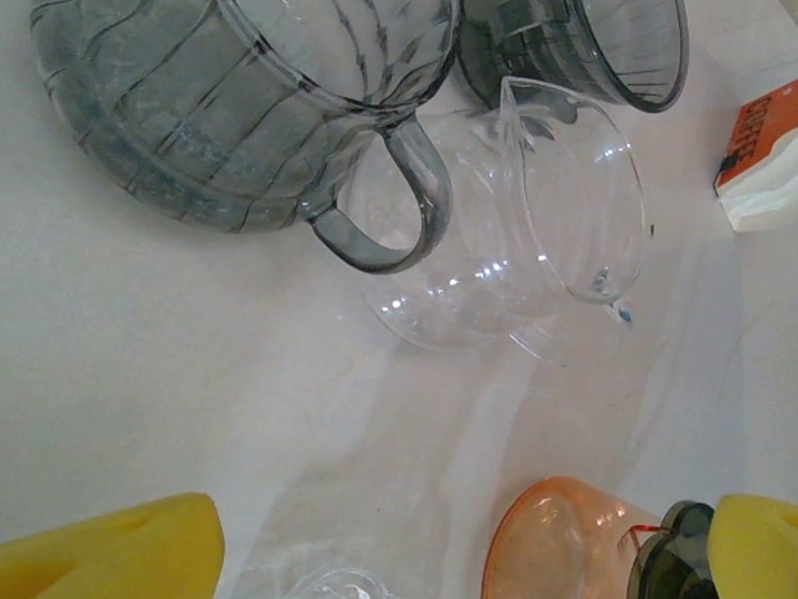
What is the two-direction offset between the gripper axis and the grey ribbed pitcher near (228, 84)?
Left: 2.3 in, up: 2.4 in

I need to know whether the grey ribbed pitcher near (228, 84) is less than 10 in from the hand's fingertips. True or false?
True

